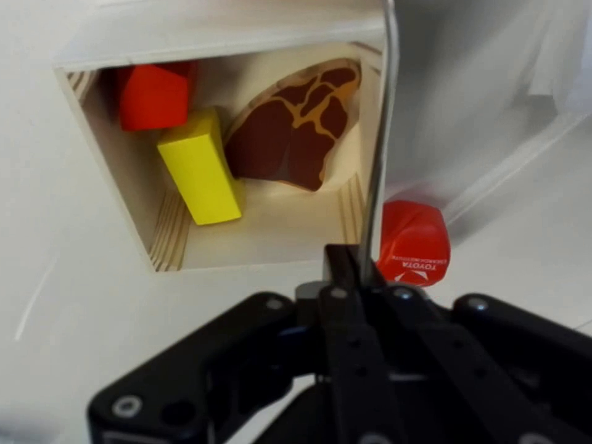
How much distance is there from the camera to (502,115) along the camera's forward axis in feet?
0.879

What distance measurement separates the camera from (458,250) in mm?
348

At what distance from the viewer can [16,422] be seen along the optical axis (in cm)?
55.9

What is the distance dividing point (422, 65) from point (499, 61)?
39mm

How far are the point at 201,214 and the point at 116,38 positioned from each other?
113 millimetres

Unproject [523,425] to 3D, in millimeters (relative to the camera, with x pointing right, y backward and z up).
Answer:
(36, -75, -33)

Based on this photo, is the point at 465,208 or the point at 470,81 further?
the point at 465,208

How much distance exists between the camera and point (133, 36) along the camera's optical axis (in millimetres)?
182

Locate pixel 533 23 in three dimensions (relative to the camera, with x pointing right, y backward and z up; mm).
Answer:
(115, -232, 97)

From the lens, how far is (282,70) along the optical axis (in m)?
0.238

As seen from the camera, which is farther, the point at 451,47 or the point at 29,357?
the point at 29,357

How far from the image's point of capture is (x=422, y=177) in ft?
0.978

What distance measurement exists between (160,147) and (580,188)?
266 millimetres

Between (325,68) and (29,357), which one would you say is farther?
(29,357)

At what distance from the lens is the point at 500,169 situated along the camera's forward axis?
0.295m

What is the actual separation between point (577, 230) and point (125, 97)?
0.313 m

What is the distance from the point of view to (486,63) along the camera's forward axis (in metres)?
0.246

